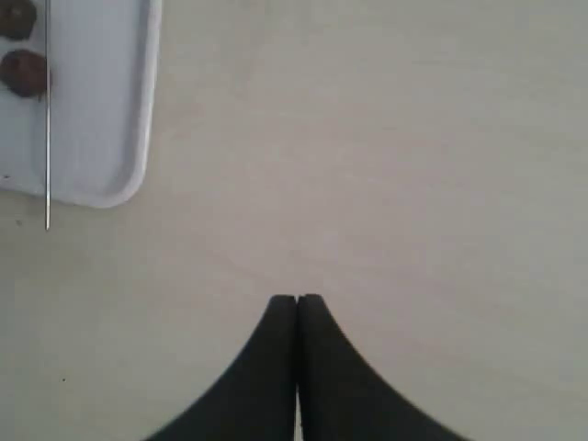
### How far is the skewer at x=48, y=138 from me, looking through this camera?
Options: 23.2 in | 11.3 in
11.3 in

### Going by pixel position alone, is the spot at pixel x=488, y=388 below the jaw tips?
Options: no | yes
yes

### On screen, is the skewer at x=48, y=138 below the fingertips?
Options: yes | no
no

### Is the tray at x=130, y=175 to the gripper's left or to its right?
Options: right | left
left

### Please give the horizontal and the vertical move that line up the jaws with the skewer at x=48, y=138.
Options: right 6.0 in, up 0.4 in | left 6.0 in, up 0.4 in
left 6.0 in, up 0.4 in

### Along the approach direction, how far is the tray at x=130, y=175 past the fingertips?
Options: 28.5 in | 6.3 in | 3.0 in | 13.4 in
6.3 in

